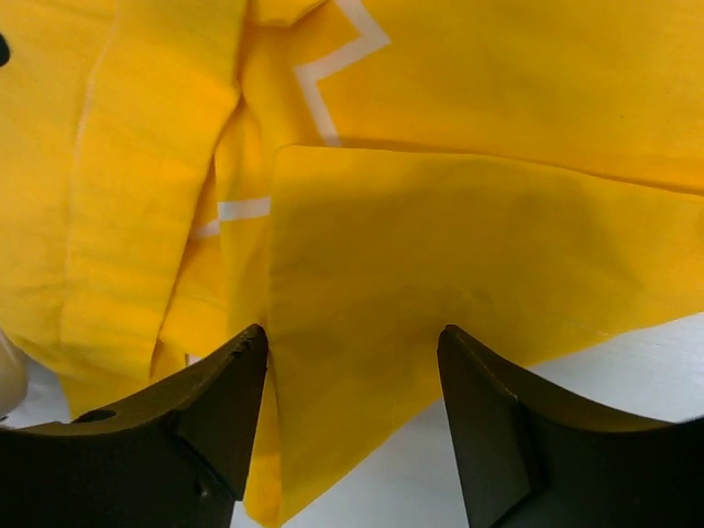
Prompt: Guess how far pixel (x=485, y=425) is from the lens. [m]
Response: 0.095 m

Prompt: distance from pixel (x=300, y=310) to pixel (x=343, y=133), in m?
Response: 0.059 m

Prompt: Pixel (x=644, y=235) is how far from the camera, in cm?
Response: 11.1 cm

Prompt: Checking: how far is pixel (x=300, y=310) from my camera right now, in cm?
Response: 14.5 cm

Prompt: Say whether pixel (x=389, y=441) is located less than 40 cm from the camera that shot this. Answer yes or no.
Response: yes

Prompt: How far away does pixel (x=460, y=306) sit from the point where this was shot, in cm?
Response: 13.7 cm

